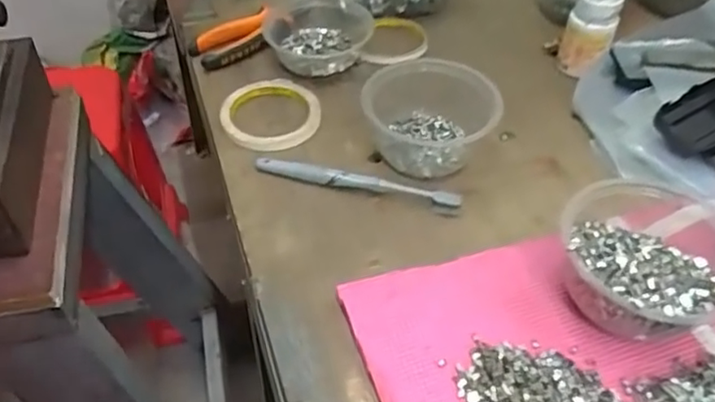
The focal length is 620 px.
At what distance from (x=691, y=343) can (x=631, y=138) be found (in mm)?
210

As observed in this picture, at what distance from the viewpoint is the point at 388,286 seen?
0.465m

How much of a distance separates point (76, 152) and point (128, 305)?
504 millimetres

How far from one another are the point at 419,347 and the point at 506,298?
0.255ft

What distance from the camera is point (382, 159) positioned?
57.1 cm

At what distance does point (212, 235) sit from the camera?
59.03 inches

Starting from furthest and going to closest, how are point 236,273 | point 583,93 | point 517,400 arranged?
1. point 236,273
2. point 583,93
3. point 517,400

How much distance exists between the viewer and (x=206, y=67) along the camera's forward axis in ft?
2.160

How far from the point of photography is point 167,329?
3.919ft

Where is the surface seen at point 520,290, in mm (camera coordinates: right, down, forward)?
(117, 64, 471)

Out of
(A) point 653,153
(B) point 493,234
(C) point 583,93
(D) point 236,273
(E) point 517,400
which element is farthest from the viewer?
(D) point 236,273

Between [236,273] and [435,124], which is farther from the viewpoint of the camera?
[236,273]

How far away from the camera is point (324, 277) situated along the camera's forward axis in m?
0.481

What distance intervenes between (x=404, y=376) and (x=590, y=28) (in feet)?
1.307

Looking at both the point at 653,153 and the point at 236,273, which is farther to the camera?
the point at 236,273

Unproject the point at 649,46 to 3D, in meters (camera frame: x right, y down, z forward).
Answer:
(0.294, -0.158, 0.674)

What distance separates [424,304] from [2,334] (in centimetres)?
37.0

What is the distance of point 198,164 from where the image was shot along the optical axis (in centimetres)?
150.5

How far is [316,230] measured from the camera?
50.7 cm

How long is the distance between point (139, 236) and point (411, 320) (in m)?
0.556

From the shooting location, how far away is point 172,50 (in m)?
1.571

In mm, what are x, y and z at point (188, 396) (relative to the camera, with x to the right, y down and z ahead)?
(-292, 336, 1050)
